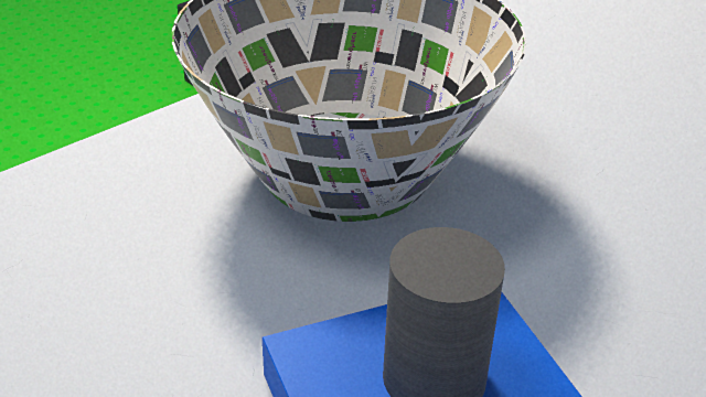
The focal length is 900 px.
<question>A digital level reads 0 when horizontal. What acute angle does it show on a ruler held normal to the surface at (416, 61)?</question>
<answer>27°</answer>
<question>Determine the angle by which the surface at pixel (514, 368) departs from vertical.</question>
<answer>90°</answer>
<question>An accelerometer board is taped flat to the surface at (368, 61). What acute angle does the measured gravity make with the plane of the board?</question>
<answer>27°</answer>
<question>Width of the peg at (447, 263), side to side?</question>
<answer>5 cm</answer>
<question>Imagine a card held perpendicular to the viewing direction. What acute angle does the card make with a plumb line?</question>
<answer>37°</answer>
